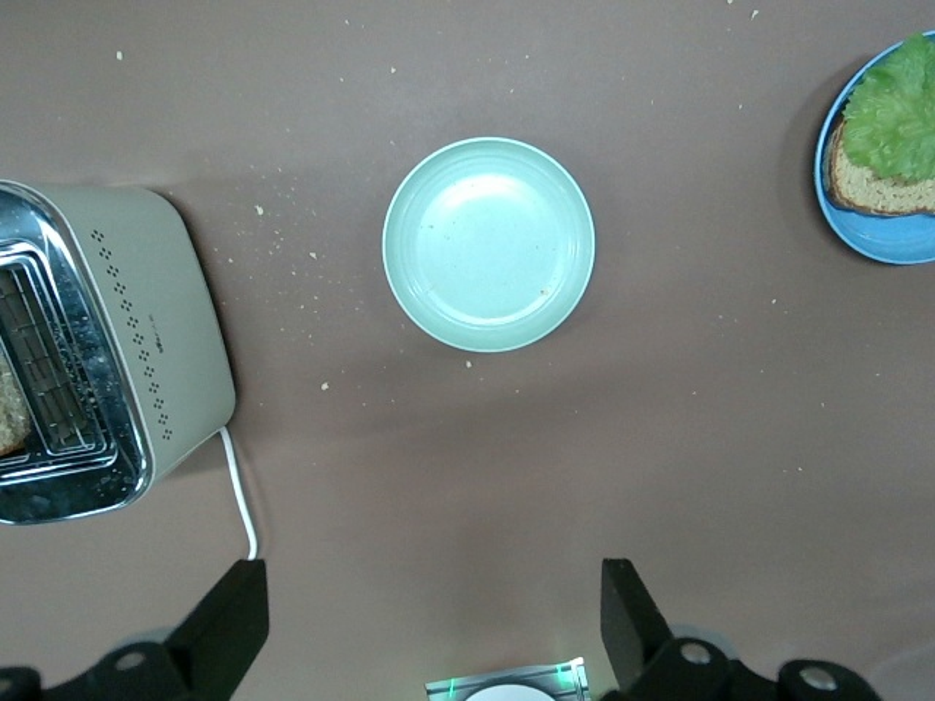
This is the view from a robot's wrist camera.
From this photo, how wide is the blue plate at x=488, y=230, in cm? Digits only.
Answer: 19.7
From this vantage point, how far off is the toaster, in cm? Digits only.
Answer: 40.4
